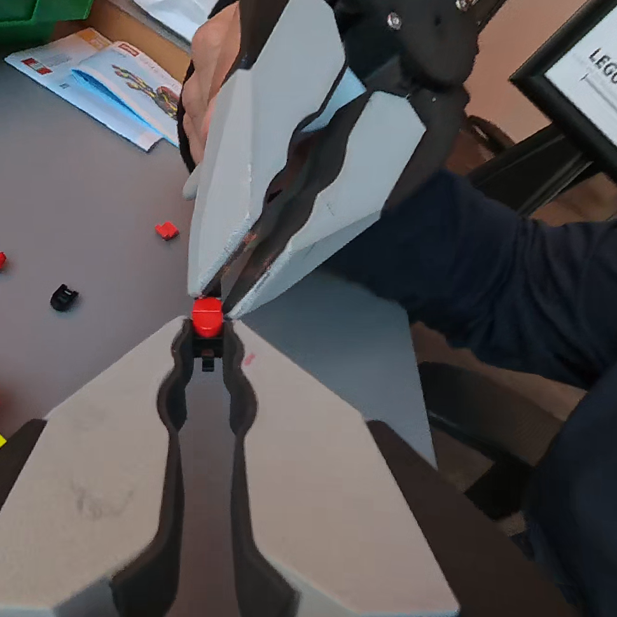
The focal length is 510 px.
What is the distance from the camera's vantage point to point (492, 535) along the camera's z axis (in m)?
0.077

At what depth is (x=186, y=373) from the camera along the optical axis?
0.120 meters

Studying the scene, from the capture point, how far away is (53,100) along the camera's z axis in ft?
1.032

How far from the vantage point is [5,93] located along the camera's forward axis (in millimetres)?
290

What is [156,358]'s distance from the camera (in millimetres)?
107

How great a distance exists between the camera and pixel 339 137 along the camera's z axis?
0.576ft

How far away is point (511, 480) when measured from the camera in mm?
485

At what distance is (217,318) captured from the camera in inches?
5.31

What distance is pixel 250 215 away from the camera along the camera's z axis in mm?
143
